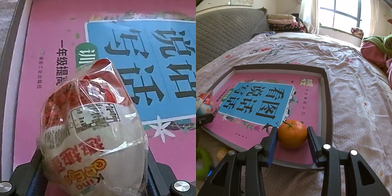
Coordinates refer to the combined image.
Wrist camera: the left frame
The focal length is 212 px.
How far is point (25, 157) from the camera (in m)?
0.130
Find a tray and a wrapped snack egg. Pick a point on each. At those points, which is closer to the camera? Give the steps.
Tray: at (2, 97), depth ≈ 13.2 cm
Wrapped snack egg: at (95, 145), depth ≈ 7.6 cm
Comparison: 7.6 < 13.2
Answer: wrapped snack egg
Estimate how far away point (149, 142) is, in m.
0.141
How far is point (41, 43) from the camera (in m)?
0.188
